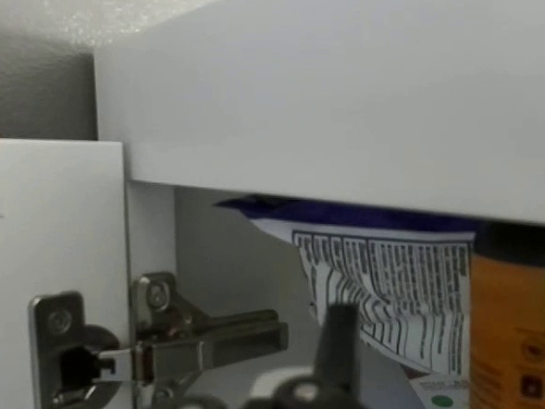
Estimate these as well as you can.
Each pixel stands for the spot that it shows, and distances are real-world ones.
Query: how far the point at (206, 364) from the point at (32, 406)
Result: 66 mm
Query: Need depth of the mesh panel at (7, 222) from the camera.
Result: not in this picture
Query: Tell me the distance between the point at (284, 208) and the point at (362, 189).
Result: 72 mm
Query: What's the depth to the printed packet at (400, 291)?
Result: 219 mm
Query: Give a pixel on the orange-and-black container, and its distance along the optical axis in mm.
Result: (523, 365), 133 mm
